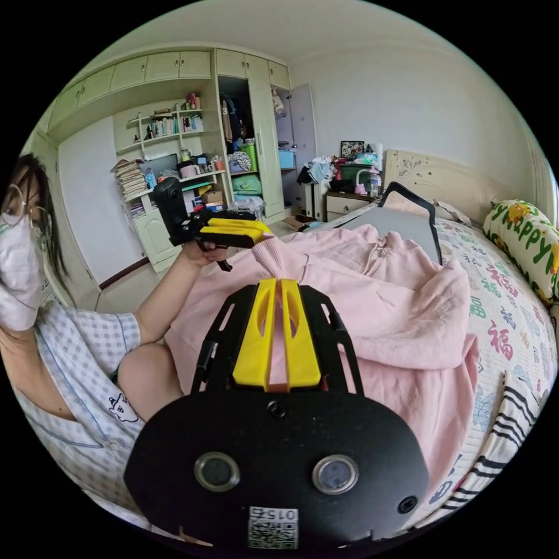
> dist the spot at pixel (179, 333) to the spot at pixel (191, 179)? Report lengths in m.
2.07 metres
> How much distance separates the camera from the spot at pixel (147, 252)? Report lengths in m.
1.47 metres
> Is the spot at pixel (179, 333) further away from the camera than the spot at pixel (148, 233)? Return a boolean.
False
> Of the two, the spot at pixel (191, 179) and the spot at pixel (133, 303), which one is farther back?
The spot at pixel (191, 179)
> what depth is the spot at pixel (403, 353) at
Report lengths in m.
0.20 metres
